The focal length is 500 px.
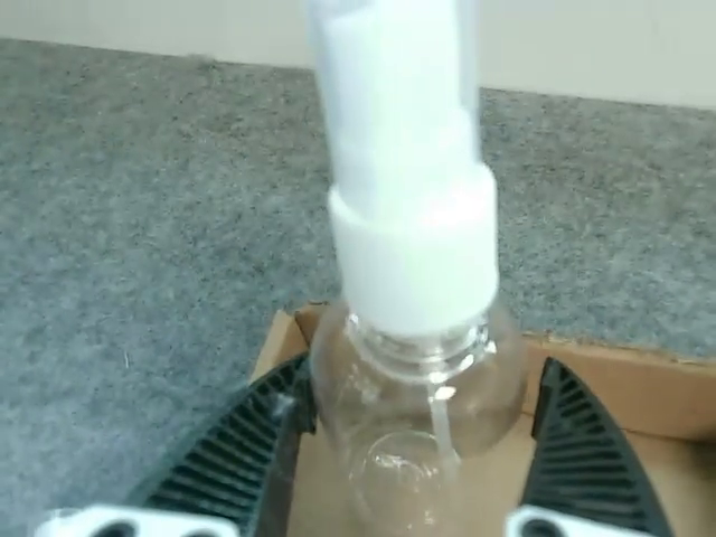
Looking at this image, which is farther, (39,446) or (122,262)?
(122,262)

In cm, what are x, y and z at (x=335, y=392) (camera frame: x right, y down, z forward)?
(-0.7, 2.5, 10.1)

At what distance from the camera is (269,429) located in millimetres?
92

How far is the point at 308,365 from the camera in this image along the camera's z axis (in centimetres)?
10.9

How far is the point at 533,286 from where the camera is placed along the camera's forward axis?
0.681 feet

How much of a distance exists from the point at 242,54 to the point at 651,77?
0.789ft

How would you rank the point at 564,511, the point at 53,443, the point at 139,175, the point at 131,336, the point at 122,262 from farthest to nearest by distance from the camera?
the point at 139,175 → the point at 122,262 → the point at 131,336 → the point at 53,443 → the point at 564,511

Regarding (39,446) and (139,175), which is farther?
(139,175)

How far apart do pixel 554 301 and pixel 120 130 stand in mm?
248

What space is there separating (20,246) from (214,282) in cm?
9.9

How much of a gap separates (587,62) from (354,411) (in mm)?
253

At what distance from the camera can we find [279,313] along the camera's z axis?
0.513ft

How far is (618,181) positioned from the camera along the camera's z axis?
0.241 meters

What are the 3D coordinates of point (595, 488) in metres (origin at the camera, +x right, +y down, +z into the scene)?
(0.035, 0.034, 0.079)

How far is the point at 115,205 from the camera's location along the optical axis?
9.82 inches

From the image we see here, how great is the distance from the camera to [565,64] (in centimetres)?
27.6

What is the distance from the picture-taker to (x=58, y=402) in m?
0.186

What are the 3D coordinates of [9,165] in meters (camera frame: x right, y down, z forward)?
(-0.196, -0.056, 0.273)

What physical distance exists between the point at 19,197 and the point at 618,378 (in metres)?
0.282

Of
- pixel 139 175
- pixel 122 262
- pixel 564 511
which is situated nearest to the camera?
pixel 564 511

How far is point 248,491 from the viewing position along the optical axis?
78mm

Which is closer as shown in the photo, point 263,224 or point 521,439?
point 521,439

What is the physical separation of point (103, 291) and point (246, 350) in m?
0.073
